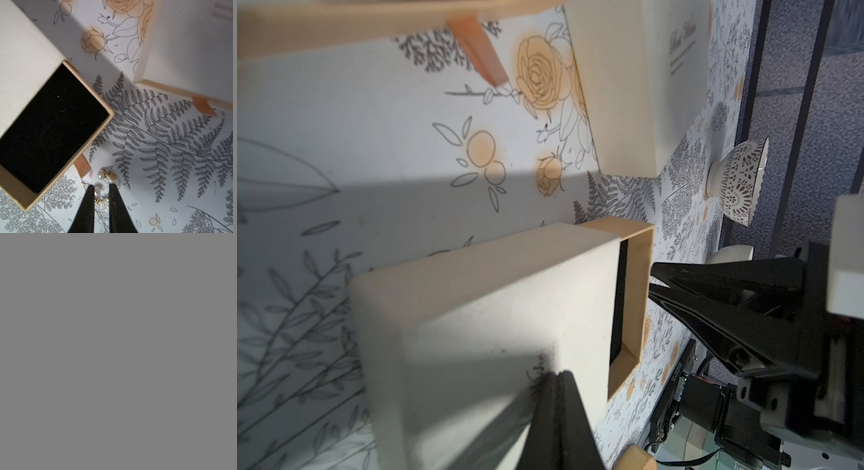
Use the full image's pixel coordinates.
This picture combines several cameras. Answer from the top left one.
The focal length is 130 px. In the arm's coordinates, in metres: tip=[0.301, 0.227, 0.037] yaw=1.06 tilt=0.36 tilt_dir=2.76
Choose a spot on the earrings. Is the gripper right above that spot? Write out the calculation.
Earrings: pixel (108, 175)
Spot straight below the gripper: (102, 174)
Error right in the picture ≈ 0.006 m
Error up in the picture ≈ 0.000 m
Picture right, in the arm's axes = (cos(yaw), sin(yaw)) = (cos(1.06), sin(1.06)) = (0.489, 0.872)
Picture up, in the arm's axes = (-sin(yaw), cos(yaw)) = (-0.872, 0.489)
Move = error right · picture right + error up · picture up = 0.006 · (0.489, 0.872) + 0.000 · (-0.872, 0.489) = (0.003, 0.005) m
Goal = tip + move = (0.301, 0.227) + (0.003, 0.005) = (0.304, 0.232) m
Length of the move = √(0.003² + 0.005²) = 0.006 m
Lined up (within 0.02 m)? 0.006 < 0.02, so yes
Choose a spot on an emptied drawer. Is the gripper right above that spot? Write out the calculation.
Emptied drawer: pixel (49, 129)
Spot straight below the gripper: (102, 174)
Error right in the picture ≈ -0.038 m
Error up in the picture ≈ 0.042 m
Picture right, in the arm's axes = (cos(yaw), sin(yaw)) = (cos(1.06), sin(1.06)) = (0.489, 0.872)
Picture up, in the arm's axes = (-sin(yaw), cos(yaw)) = (-0.872, 0.489)
Move = error right · picture right + error up · picture up = -0.038 · (0.489, 0.872) + 0.042 · (-0.872, 0.489) = (-0.055, -0.013) m
Goal = tip + move = (0.301, 0.227) + (-0.055, -0.013) = (0.246, 0.214) m
Length of the move = √((-0.055)² + (-0.013)²) = 0.057 m
Lined up (within 0.02 m)? 0.057 ≥ 0.02, so no
